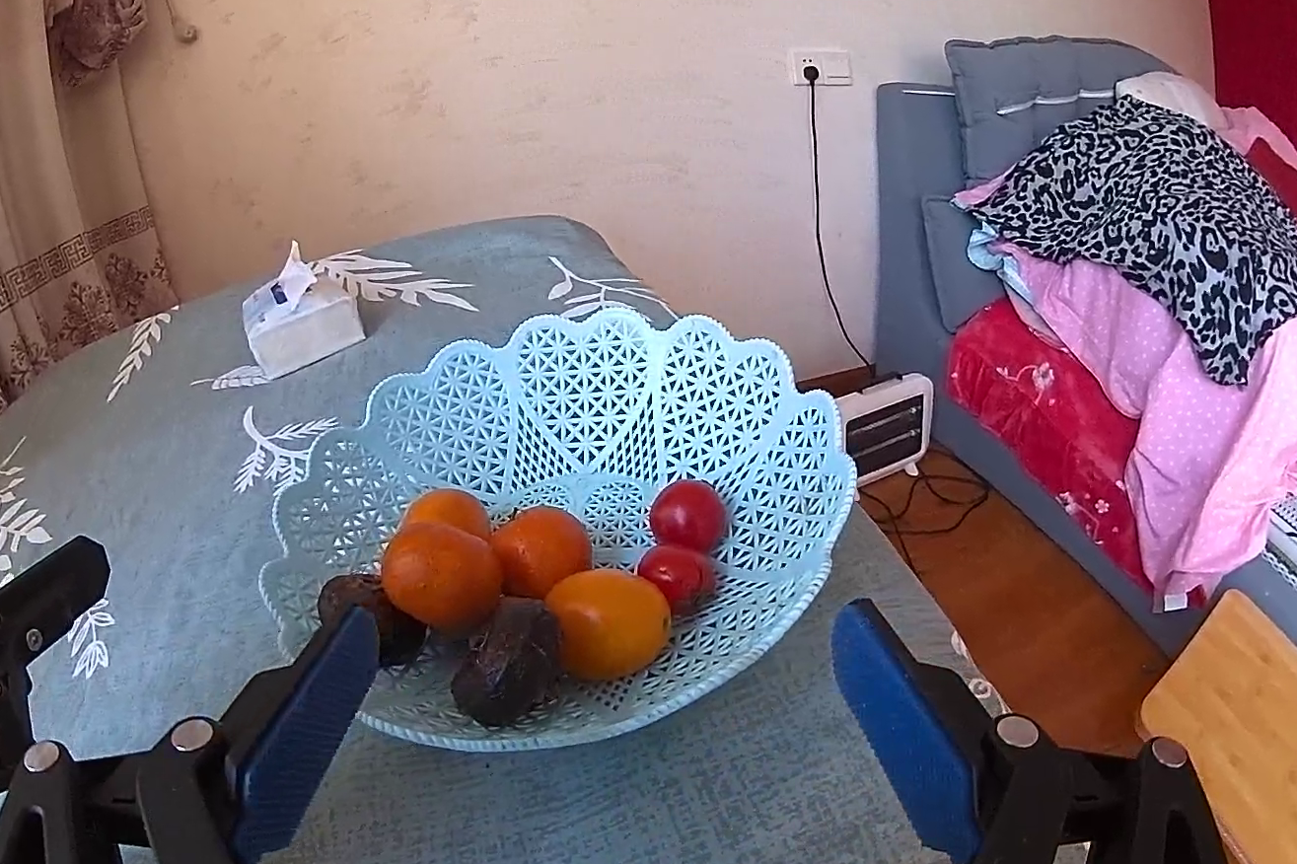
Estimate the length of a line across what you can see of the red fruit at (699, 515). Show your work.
Physical size ≈ 2.8 cm
Endpoints: (652, 505), (725, 522)
Size in the image = √((725 − 652)² + (522 − 505)²) = 75 px
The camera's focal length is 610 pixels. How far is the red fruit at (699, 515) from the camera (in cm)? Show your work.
Depth = focal length × physical size / size in the image = 610 × 2.8 / 75 = 22.8 cm
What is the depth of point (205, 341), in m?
0.522
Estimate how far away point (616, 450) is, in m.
0.284
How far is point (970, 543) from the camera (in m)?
1.115
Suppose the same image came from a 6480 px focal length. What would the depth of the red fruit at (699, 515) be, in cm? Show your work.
Depth = focal length × physical size / size in the image = 6480 × 2.8 / 75 = 241.9 cm
